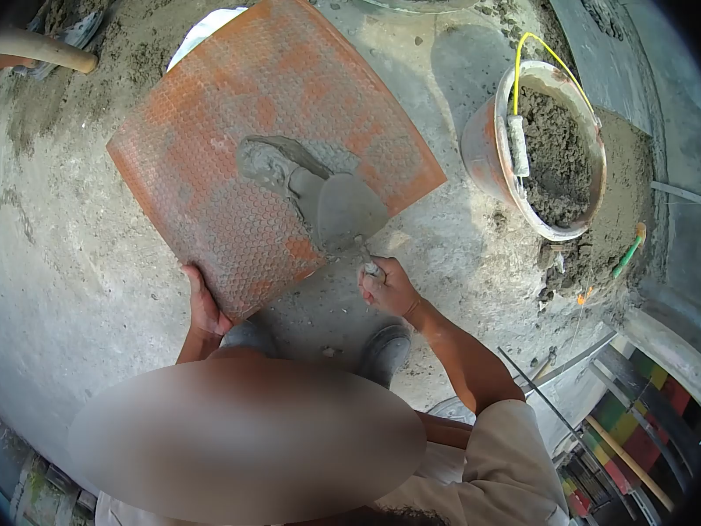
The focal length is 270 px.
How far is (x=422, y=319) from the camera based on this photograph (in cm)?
39.9

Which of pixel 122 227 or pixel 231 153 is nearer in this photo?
pixel 231 153

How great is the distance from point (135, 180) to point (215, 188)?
0.155 meters

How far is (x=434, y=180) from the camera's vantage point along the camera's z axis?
14.14 inches

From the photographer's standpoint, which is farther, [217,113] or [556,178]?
[556,178]

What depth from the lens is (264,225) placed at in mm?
357

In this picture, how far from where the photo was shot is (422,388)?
736mm

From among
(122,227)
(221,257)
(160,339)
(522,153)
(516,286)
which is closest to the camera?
(522,153)

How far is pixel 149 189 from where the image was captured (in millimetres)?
319

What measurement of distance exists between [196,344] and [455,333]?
401mm

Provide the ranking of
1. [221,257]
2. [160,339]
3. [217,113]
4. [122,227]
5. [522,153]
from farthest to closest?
[160,339] > [122,227] > [221,257] > [217,113] > [522,153]

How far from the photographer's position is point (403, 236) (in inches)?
21.61

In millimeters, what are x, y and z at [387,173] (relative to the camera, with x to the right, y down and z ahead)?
(50, -122, 351)

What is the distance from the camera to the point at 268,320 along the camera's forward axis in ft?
1.841

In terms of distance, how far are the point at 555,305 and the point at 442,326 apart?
2.120 ft

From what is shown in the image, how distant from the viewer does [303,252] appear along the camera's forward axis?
374 mm

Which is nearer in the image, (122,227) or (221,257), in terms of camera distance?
(221,257)

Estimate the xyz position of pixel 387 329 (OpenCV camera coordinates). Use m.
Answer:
(0.086, 0.152, 0.602)

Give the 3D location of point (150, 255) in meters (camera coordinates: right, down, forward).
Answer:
(-0.431, -0.019, 0.465)

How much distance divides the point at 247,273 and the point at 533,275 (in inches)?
26.20

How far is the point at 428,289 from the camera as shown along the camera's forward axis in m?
0.616

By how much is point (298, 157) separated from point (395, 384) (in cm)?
64.1

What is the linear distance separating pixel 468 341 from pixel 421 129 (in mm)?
378
